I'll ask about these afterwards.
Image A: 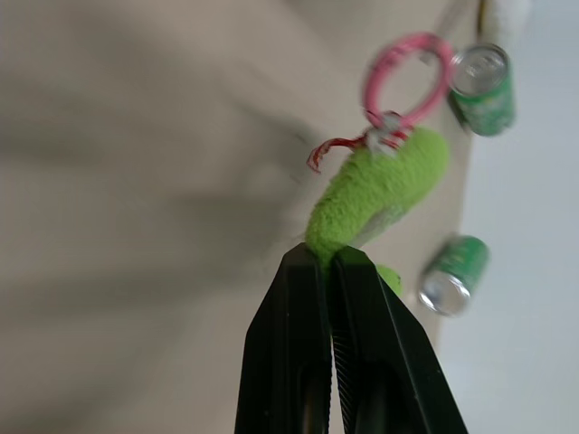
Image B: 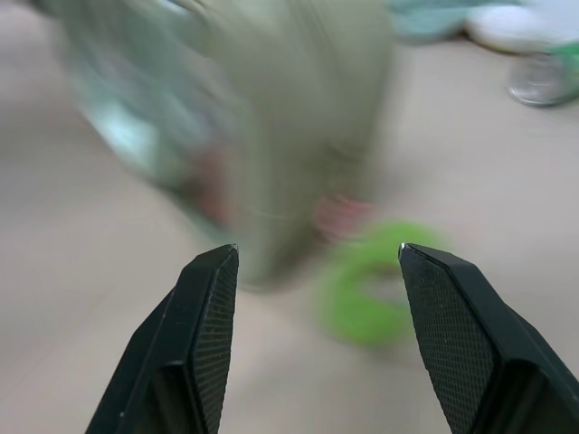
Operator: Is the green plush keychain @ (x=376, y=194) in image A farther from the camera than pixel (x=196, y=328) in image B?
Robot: yes
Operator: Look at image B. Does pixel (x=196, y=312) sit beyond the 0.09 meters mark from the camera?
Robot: no
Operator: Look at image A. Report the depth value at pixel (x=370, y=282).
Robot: 0.07 meters
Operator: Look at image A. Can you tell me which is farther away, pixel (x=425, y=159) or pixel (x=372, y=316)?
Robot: pixel (x=425, y=159)
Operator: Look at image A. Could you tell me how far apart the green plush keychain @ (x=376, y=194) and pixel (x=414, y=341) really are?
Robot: 0.04 meters
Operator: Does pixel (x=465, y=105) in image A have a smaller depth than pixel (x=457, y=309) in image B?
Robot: no
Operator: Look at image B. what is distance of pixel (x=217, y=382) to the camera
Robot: 0.07 meters
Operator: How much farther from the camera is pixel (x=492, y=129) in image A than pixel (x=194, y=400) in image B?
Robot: 0.35 meters
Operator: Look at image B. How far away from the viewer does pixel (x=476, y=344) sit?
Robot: 0.06 meters
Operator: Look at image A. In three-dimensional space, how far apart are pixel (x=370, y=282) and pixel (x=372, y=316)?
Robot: 0.01 meters
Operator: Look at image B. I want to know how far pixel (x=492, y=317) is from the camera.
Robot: 0.06 meters
